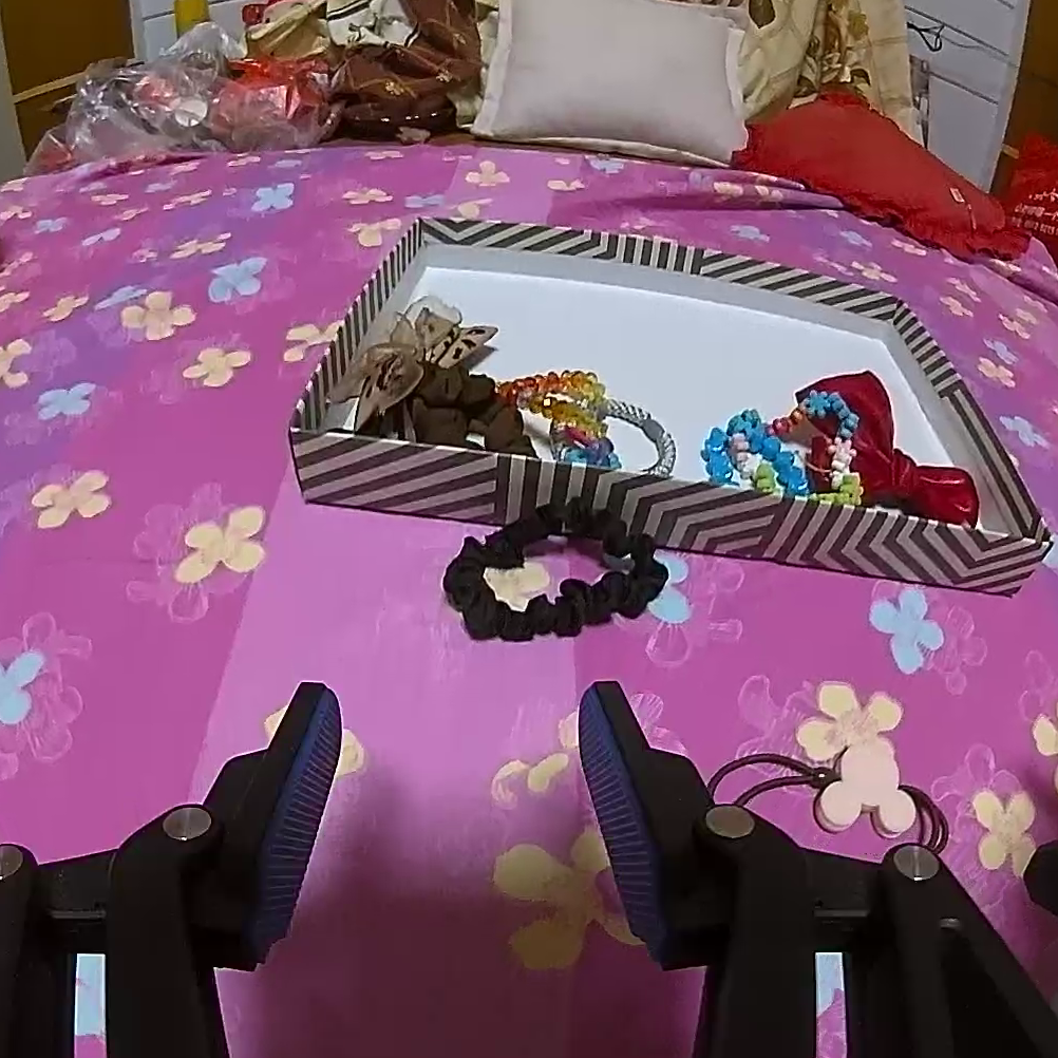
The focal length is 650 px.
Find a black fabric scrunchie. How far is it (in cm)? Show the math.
Location: (622, 591)
Edge pixels: (451, 603), (653, 542)
Size in the image = √((653 - 451)² + (603 - 542)²) = 211 px
True size ≈ 7.3 cm
Depth = focal length · true size / size in the image = 650 · 7.3 / 211 = 22.5 cm
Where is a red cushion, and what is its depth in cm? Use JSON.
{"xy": [833, 144], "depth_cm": 63.5}
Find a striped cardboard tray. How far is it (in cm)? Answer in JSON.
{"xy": [341, 468], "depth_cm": 23.4}
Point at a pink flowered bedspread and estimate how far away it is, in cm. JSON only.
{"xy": [77, 597], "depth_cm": 22.0}
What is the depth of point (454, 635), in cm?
21.3
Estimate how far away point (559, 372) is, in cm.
31.5
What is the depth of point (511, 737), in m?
0.188
